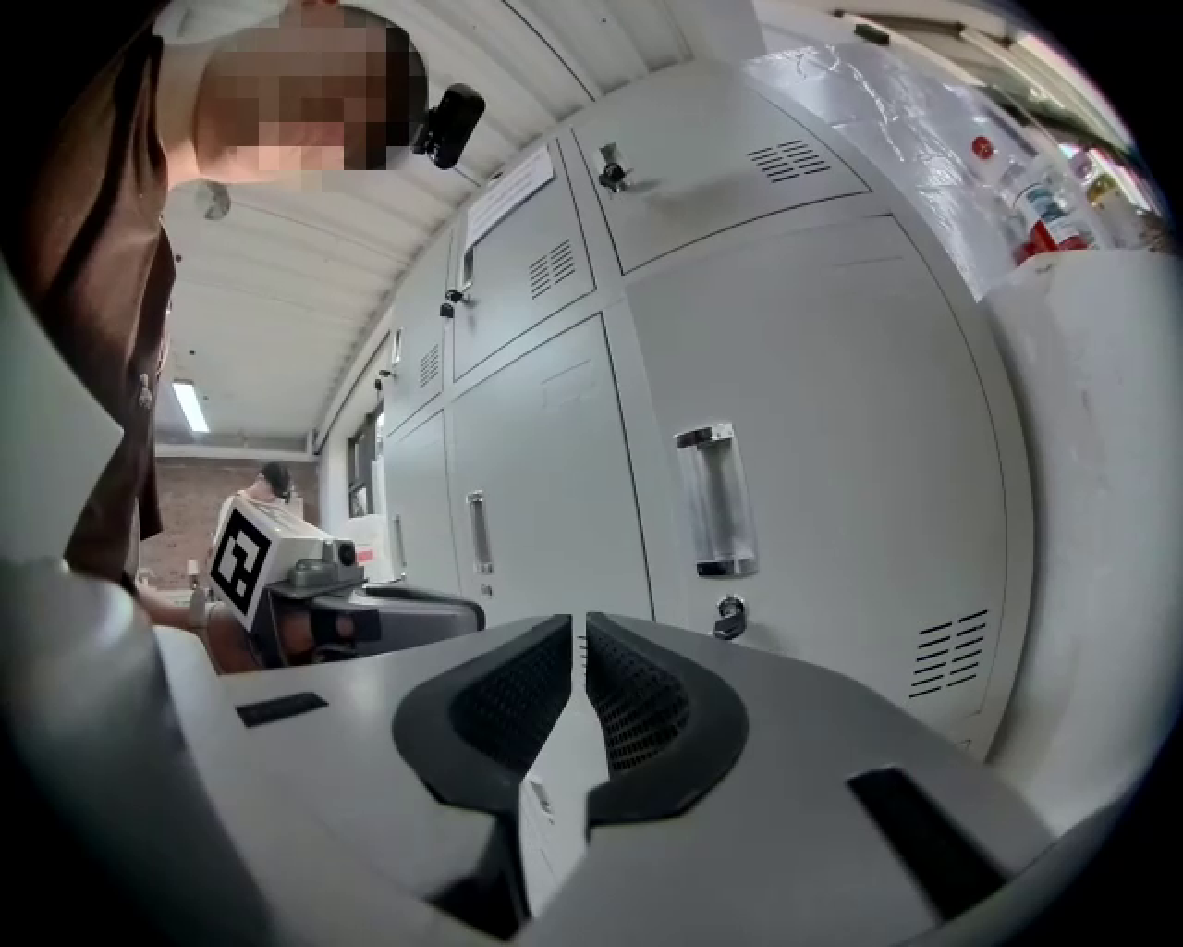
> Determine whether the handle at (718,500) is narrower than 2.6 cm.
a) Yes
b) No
b)
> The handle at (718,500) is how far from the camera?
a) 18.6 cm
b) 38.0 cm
a)
